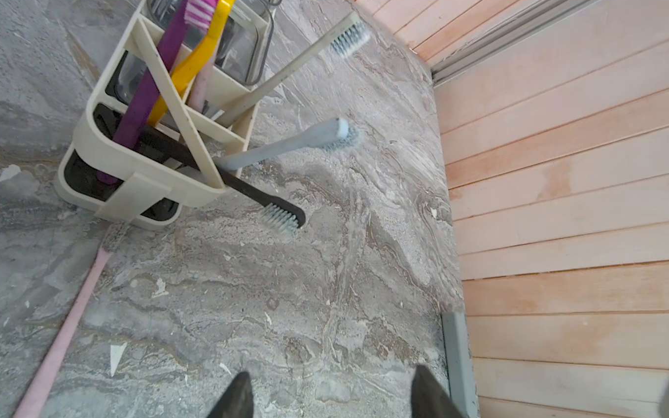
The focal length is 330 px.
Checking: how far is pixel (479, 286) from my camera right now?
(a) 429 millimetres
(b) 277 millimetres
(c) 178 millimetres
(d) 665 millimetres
(d)

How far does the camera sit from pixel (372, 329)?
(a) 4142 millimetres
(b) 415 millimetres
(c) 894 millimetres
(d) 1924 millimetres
(b)

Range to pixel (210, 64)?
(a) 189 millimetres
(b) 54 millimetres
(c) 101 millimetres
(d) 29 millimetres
(a)

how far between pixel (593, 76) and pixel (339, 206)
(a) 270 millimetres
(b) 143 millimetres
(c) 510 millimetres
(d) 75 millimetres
(c)

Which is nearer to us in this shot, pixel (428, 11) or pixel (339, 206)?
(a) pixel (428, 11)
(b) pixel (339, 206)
(b)

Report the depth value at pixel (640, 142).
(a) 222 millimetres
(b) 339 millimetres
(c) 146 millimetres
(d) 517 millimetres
(d)

